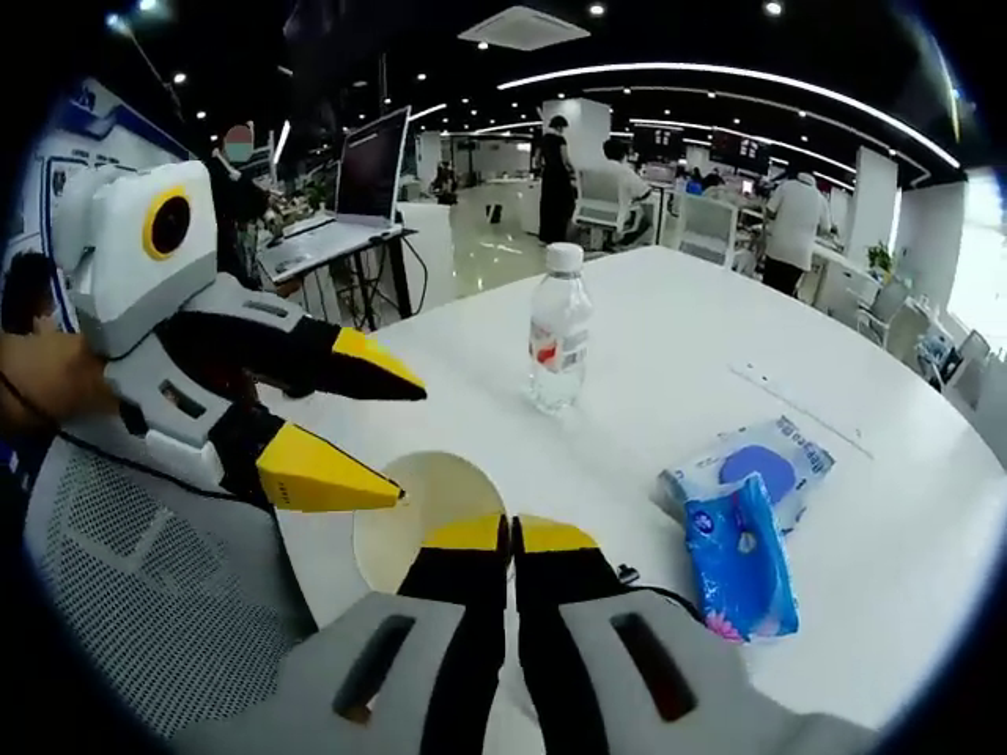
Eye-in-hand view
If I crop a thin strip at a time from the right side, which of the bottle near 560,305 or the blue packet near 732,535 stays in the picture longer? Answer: the bottle
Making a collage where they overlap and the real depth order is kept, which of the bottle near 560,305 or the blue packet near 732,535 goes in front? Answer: the blue packet
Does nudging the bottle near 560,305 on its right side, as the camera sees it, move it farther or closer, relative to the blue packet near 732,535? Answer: farther
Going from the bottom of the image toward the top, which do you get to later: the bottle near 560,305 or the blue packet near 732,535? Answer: the bottle
